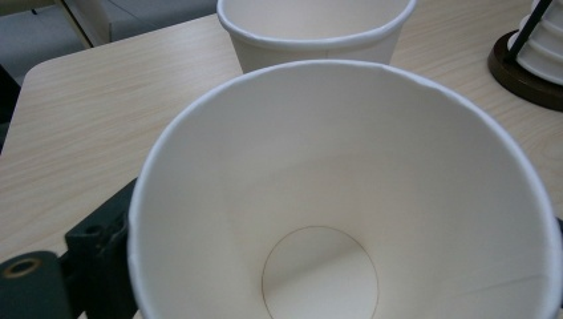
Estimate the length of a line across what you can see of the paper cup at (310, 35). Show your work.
Physical size ≈ 6.6 cm
Edge pixels: (230, 35), (399, 35)
Size in pixels = 399 − 230 = 169 px
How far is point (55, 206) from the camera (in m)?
0.198
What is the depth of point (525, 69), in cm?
22.7
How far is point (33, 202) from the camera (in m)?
0.202
